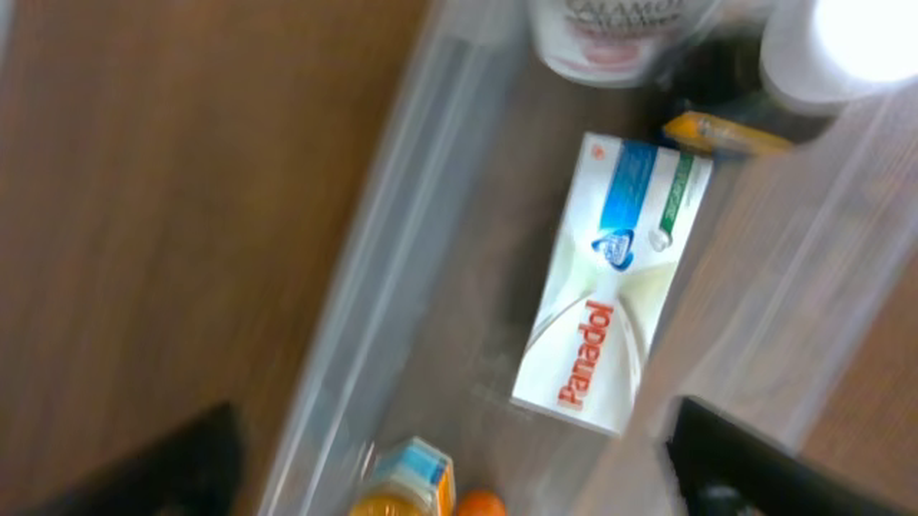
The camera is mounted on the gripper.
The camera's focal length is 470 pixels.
1. Give your best guess for how wide the white Panadol box is.
4.9 centimeters.
2. Of the white Panadol box and the white bottle at (604,37), which lies nearer to the camera?
The white bottle.
3. The white Panadol box: how long?
12.3 centimeters.
